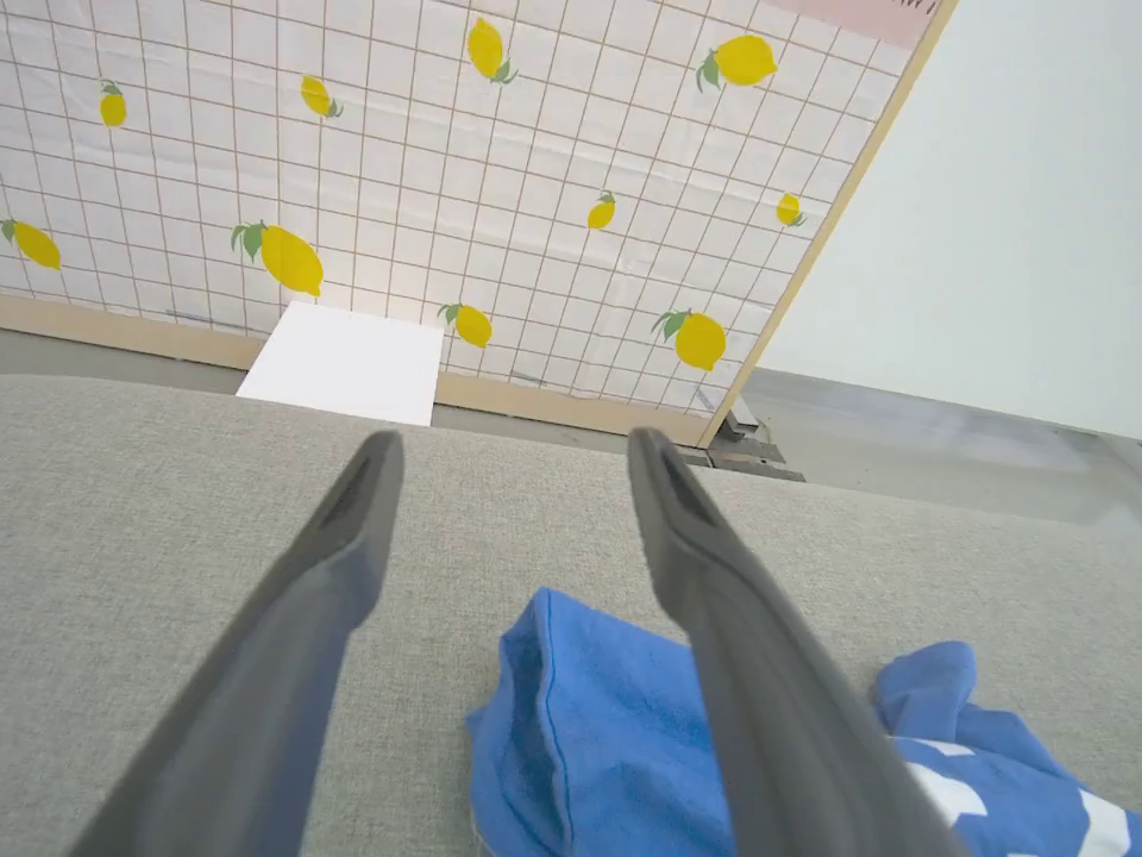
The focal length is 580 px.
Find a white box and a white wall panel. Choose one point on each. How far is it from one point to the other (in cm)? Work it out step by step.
White box: at (346, 364), depth ≈ 73.0 cm
White wall panel: at (1067, 192), depth ≈ 92.1 cm
Gap in the image plane ≈ 118.5 cm
Depth gap = 92.1 − 73.0 = 19.1 cm
Straight-line distance = √(gap in the image plane² + depth gap²) = √(118.5² + 19.1²) = 120.0 cm
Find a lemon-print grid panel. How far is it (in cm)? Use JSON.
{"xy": [401, 167], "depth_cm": 69.6}
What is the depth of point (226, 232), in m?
0.741
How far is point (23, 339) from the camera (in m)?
0.831
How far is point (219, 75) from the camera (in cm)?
62.8
